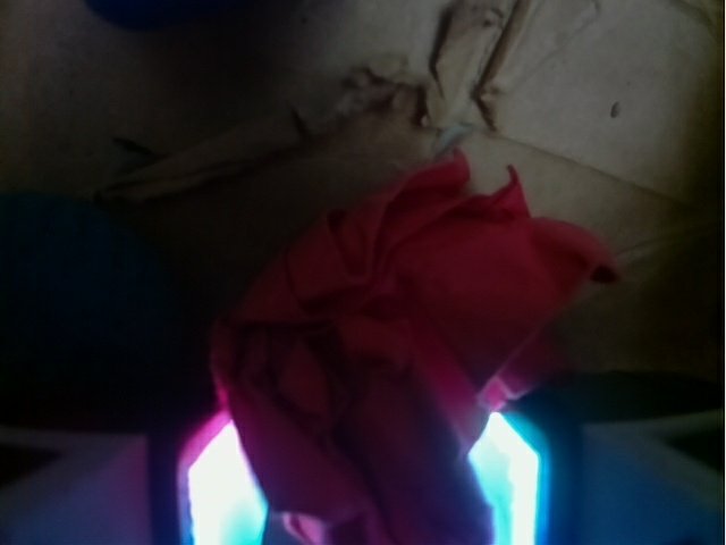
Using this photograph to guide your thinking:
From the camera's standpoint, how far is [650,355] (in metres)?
0.10

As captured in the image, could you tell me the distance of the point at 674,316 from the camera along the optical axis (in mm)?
89

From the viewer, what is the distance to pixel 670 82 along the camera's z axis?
62 millimetres

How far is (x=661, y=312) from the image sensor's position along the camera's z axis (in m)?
0.09

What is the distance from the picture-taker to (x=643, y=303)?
86 millimetres

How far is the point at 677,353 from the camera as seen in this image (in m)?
0.10
